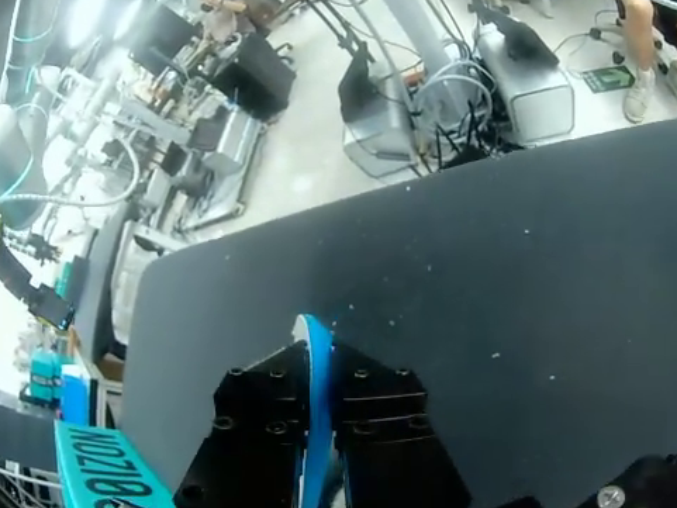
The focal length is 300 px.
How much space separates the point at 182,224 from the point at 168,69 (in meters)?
1.241

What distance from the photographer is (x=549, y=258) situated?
0.147 meters

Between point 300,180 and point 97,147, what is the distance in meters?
2.857

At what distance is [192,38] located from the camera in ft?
4.675

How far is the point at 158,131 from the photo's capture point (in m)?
1.650

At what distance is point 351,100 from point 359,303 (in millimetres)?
851

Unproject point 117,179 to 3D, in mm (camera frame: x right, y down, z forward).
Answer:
(-2626, -865, 2747)

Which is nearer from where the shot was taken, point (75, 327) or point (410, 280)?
point (410, 280)

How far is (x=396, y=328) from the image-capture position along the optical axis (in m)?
0.195

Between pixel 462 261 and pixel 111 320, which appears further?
pixel 111 320

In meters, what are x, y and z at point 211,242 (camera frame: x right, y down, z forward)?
(-0.175, -0.014, 0.386)

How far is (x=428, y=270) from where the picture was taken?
7.68 inches

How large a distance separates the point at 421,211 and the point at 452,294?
0.220 feet

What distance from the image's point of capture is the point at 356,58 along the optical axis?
0.837 meters

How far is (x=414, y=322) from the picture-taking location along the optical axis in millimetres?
189

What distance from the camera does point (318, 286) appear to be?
247 millimetres

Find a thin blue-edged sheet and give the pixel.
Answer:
(313, 434)

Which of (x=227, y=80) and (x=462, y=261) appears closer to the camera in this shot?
(x=462, y=261)
